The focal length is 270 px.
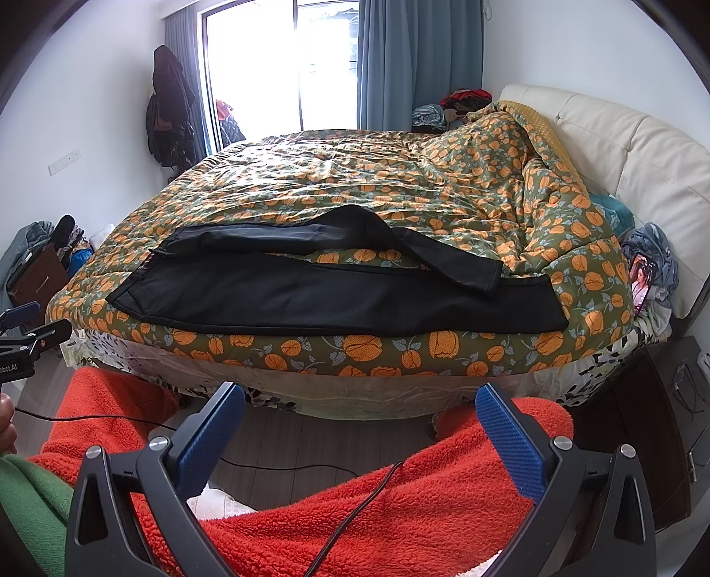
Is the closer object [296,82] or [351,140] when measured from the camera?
[351,140]

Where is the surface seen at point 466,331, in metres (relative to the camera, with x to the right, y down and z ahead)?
(0.164, 0.044, 0.397)

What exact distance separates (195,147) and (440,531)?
130.47 inches

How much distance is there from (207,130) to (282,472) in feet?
11.113

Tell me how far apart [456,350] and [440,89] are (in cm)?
271.2

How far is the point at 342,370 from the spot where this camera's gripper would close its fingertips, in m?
0.283

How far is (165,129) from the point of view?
5.542 ft

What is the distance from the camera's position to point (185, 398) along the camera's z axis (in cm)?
75.1

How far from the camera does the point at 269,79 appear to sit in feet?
7.143

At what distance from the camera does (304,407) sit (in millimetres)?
523

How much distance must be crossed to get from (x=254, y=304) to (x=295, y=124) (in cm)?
293.1

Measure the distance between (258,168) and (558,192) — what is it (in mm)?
1208

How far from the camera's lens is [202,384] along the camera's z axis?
520mm

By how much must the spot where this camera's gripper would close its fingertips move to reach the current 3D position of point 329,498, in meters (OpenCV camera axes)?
(-0.030, 0.150, 0.081)

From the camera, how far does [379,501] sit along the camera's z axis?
179mm

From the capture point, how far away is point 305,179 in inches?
37.87

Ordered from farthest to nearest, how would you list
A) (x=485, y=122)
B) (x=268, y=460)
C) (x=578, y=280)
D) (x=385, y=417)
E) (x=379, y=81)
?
(x=379, y=81) → (x=485, y=122) → (x=268, y=460) → (x=385, y=417) → (x=578, y=280)

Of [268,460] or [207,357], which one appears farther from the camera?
[268,460]

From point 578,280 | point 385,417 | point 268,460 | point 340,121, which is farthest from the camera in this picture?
point 340,121

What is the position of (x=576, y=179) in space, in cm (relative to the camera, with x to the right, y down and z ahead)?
(68.8, -39.4, 59.1)

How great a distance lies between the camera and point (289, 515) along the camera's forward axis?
0.173m

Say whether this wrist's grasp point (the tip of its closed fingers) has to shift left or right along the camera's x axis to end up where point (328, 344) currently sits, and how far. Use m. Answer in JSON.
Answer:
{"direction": "left", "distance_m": 0.047}

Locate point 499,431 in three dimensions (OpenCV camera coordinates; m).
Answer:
(0.055, 0.050, 0.089)

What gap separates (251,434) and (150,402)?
12.81 inches

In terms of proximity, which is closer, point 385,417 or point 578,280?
point 578,280

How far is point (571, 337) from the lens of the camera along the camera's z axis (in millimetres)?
360

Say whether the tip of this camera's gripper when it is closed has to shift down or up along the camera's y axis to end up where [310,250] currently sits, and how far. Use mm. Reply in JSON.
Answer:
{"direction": "up", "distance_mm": 148}
